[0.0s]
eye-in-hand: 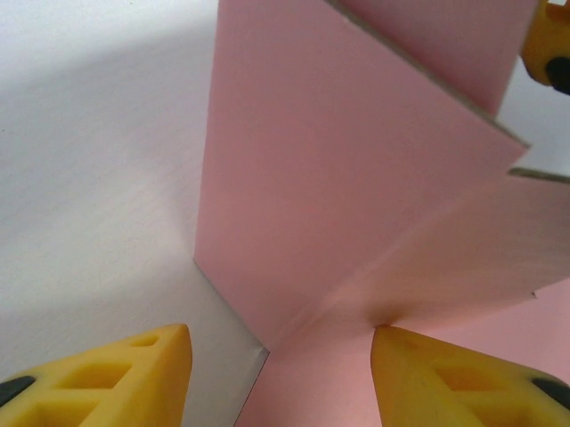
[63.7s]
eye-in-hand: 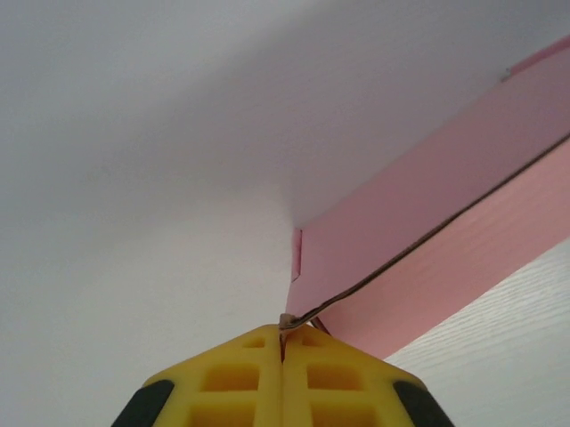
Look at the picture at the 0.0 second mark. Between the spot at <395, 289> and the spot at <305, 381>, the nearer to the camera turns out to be the spot at <395, 289>.
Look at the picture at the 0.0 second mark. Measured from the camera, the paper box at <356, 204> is 0.05 meters away.
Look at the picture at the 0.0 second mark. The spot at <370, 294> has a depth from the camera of 0.07 meters.
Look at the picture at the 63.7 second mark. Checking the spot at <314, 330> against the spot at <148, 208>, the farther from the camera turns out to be the spot at <148, 208>.
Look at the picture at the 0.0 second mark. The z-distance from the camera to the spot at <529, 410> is 0.06 meters.
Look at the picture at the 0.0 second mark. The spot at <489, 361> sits 0.07 meters from the camera.
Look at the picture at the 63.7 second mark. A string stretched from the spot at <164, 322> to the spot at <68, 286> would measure 0.07 meters.
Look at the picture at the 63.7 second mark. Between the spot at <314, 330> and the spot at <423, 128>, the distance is 0.16 meters.
